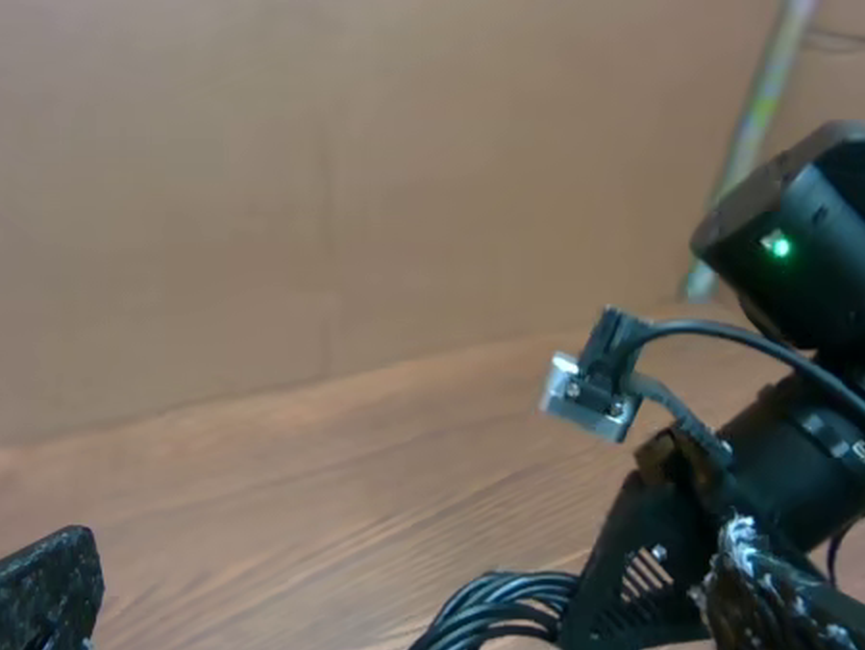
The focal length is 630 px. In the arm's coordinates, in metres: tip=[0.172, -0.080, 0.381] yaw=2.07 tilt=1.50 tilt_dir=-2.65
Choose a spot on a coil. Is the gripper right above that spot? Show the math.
Coil: pixel (498, 622)
Spot straight below the gripper: below the image
Error right in the image ≈ 0.052 m
Error up in the image ≈ 0.107 m
Image right, in the arm's axes = (cos(yaw), sin(yaw)) = (cos(2.07), sin(2.07)) = (-0.479, 0.878)
Image up, in the arm's axes = (-sin(yaw), cos(yaw)) = (-0.878, -0.479)
Move = error right · image right + error up · image up = 0.052 · (-0.479, 0.878) + 0.107 · (-0.878, -0.479) = (-0.119, -0.006) m
Target = tip + move = (0.172, -0.080) + (-0.119, -0.006) = (0.053, -0.086) m
Distance to move = √((-0.119)² + (-0.006)²) = 0.119 m
Lined up (within 0.02 m)? 0.119 ≥ 0.02, so no
